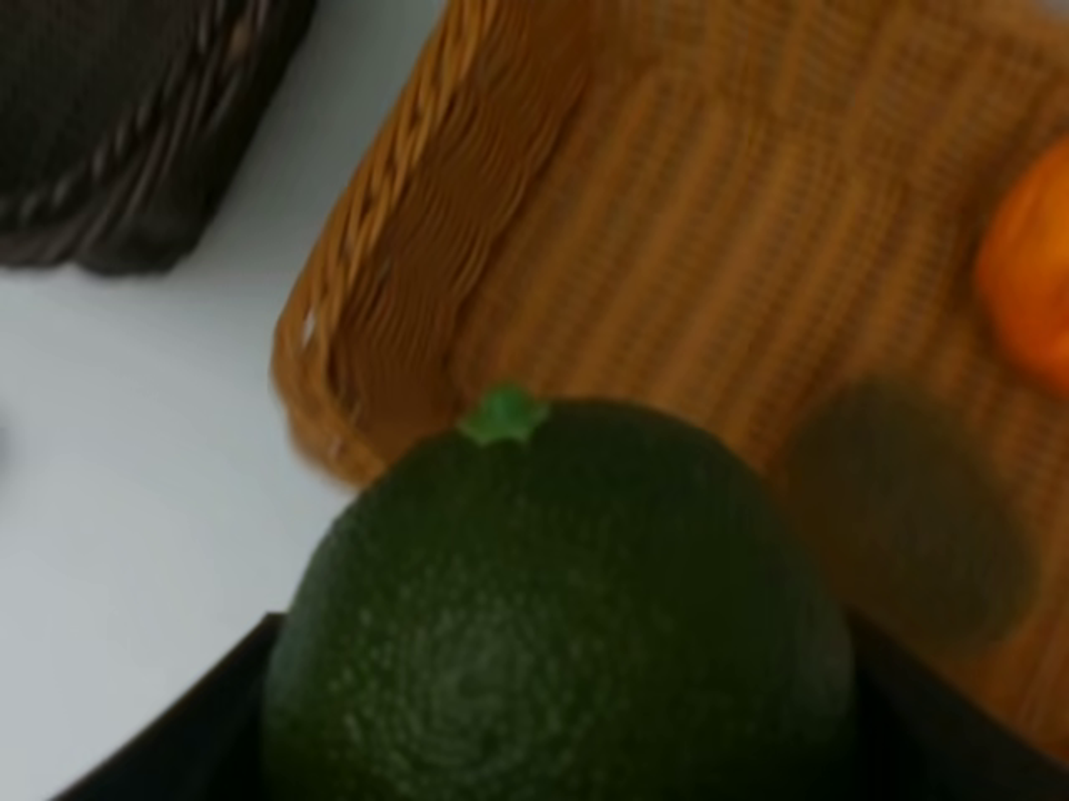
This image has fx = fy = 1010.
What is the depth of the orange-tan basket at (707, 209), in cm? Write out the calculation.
True size: about 22.3 cm
Edge pixels: (274, 375), (1014, 375)
Size in the image = 1014 - 274 = 740 px
Depth = focal length * true size / size in the image = 1010 * 22.3 / 740 = 30.4 cm
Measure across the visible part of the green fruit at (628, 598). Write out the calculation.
True size: about 4.9 cm
Edge pixels: (296, 598), (827, 598)
Size in the image = 827 - 296 = 531 px
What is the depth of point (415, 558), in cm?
8.5
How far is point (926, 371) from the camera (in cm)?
31.9
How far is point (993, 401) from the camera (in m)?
0.314
